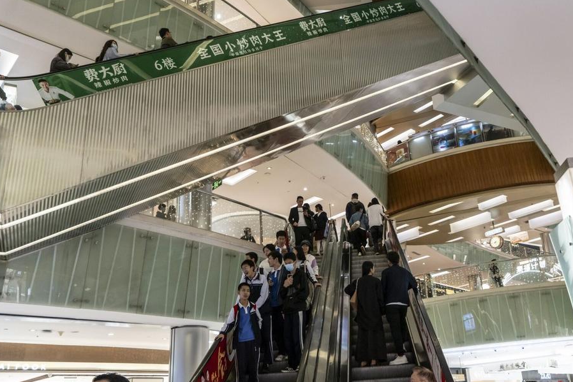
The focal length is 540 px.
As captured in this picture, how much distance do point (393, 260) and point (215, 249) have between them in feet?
17.6

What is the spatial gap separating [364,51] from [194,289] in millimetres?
5532

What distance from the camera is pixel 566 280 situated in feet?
10.4

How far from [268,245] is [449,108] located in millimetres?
4295

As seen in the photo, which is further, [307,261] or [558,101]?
[307,261]

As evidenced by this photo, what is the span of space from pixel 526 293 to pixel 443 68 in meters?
9.00

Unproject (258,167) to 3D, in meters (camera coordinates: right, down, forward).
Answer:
(-0.78, -0.65, 15.00)

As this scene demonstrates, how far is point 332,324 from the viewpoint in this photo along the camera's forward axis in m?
6.59

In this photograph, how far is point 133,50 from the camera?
11114 millimetres

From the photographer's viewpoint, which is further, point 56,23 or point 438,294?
point 438,294

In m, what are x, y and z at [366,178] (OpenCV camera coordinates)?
(2.60, -0.41, 17.43)

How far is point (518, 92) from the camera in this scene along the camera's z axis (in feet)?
13.1

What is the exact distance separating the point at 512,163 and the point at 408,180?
3.55m

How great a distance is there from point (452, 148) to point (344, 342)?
1323cm

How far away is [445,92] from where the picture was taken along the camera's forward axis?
11563mm

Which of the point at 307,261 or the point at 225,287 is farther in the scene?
the point at 225,287

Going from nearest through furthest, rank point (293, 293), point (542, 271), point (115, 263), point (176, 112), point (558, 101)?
point (558, 101)
point (293, 293)
point (176, 112)
point (115, 263)
point (542, 271)

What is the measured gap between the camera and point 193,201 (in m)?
11.1

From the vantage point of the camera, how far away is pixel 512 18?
3.28 m

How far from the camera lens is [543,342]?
16.0m

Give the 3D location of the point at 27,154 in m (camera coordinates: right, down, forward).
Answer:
(-3.15, -0.45, 6.78)

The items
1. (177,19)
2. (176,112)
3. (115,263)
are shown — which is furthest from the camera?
(177,19)

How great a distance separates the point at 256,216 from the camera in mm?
12533
